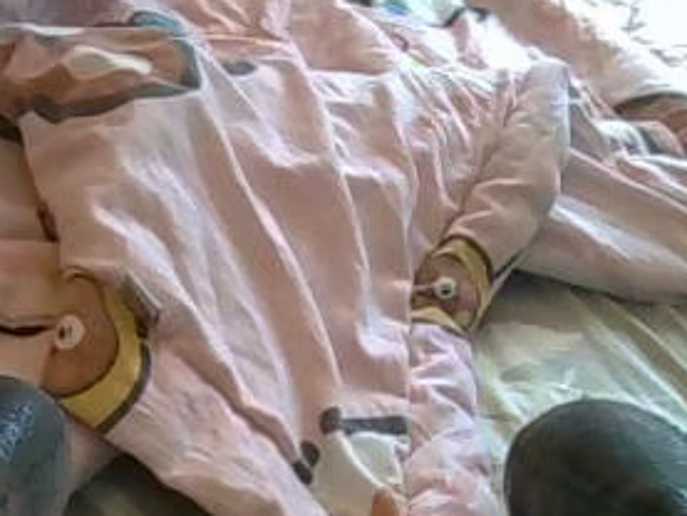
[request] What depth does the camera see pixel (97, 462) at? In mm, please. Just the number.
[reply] 349
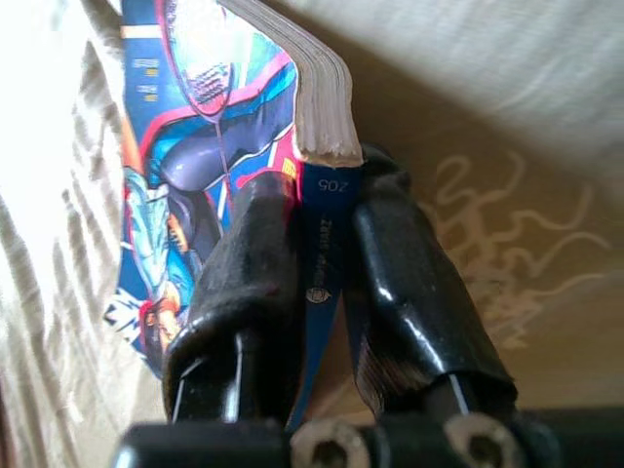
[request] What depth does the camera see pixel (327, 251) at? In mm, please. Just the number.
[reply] 80
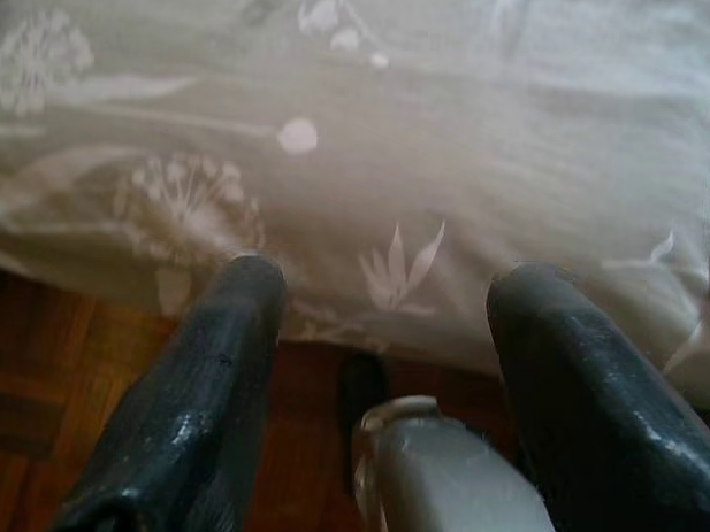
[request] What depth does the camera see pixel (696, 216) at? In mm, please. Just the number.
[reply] 265
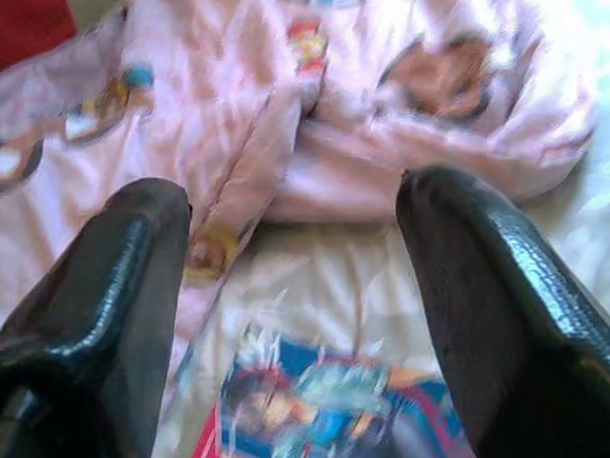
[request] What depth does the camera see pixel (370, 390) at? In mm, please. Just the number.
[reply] 356
